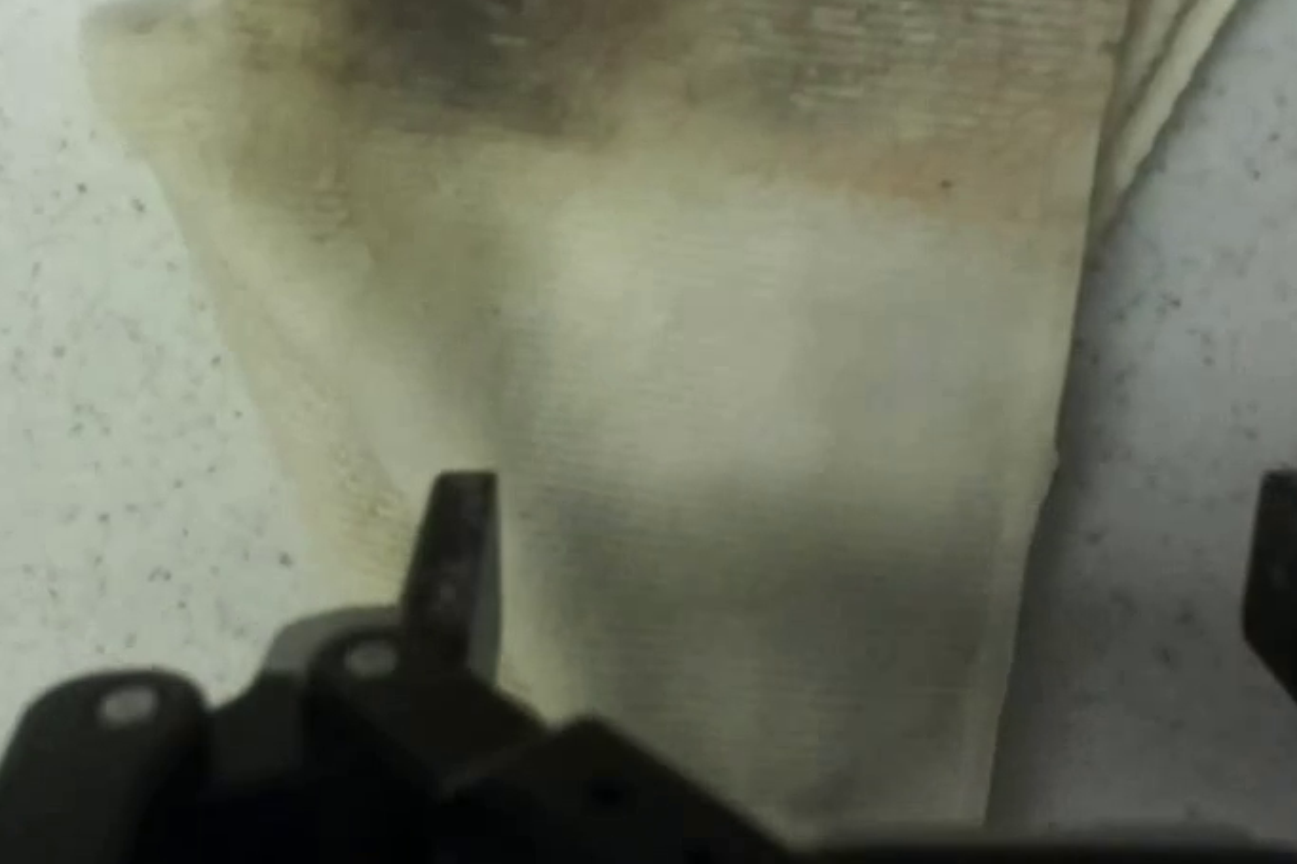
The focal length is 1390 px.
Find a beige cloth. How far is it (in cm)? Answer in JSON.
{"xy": [614, 111], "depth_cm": 18.2}
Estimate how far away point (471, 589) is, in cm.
13.0
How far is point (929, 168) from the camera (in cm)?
17.6
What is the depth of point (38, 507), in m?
0.230
